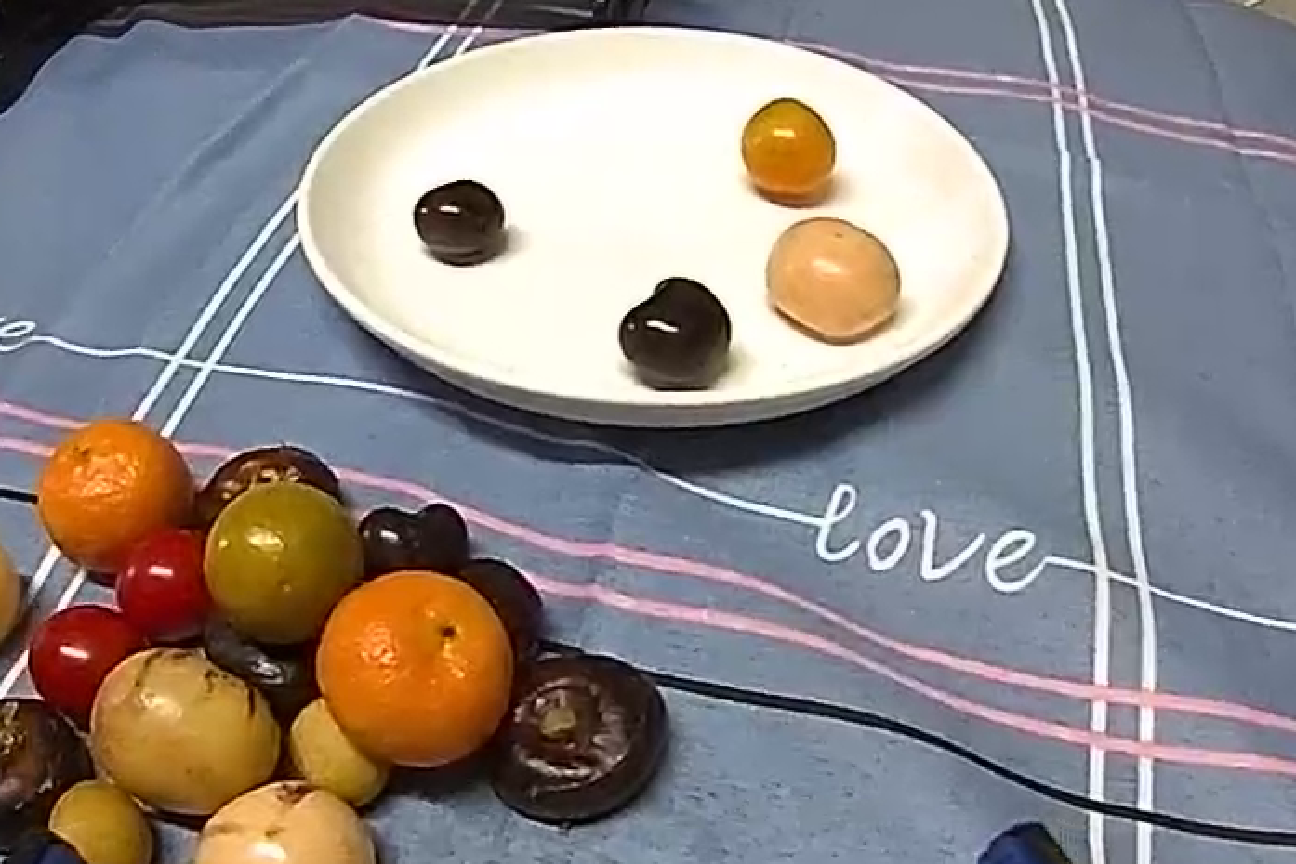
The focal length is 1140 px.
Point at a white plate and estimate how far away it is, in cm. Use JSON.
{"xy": [603, 138], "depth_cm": 46.3}
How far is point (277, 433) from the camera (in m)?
0.363
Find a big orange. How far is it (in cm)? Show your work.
Pixel: (417, 658)
Edge pixels: (317, 668), (514, 668)
Span in the image = 514 - 317 = 197 px
Actual span ~ 4.4 cm
Depth = focal length * actual span / span in the image = 1140 * 4.4 / 197 = 25.5 cm
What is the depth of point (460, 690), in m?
0.248
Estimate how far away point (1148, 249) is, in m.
0.389
